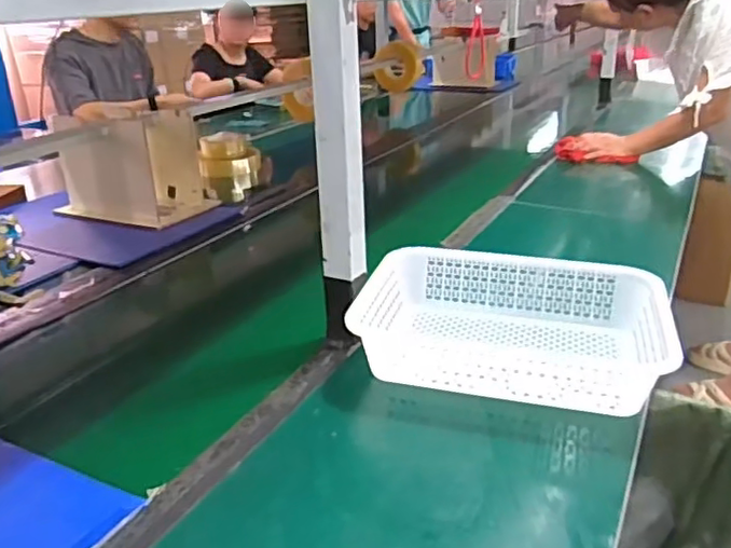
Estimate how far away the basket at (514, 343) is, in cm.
83.4
